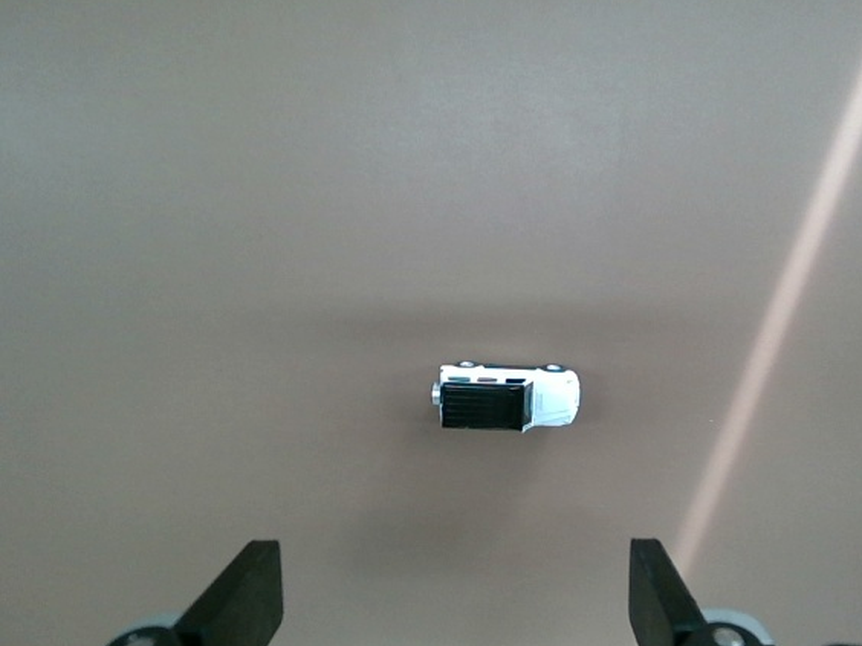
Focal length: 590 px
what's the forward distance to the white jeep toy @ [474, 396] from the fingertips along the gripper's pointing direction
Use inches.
13.5

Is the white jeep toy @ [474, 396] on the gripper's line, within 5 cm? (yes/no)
yes

